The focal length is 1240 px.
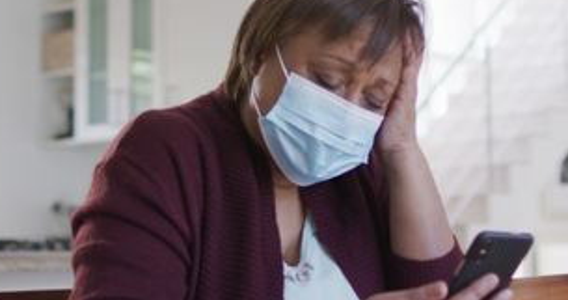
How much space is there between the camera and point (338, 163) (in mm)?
1595

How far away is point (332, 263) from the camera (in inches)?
63.4

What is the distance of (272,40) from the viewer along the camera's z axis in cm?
154

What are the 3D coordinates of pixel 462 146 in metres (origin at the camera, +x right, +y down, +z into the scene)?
(1.07, -0.02, 7.46)

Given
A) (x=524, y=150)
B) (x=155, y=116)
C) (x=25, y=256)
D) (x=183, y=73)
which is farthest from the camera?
(x=524, y=150)

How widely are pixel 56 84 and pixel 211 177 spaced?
474cm

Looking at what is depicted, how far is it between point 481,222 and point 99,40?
265 cm

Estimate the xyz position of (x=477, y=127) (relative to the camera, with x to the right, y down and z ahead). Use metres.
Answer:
(1.18, -0.14, 7.55)

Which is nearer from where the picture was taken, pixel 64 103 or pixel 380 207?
pixel 380 207

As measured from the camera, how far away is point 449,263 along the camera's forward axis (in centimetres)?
170

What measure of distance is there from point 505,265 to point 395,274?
19.2 inches

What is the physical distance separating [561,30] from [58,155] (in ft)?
12.0

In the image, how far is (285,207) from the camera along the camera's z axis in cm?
163

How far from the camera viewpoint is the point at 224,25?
5.36 meters

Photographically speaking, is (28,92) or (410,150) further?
(28,92)

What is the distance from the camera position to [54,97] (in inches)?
239

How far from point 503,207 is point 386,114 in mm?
5663

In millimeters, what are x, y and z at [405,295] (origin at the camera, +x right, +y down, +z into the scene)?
(110, 132, 1125)

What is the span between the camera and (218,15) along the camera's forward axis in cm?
538

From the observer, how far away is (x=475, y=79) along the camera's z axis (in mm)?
7853

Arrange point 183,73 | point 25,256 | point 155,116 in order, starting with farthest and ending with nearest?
1. point 183,73
2. point 25,256
3. point 155,116

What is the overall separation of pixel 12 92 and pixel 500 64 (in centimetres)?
345

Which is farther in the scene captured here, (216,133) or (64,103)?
(64,103)
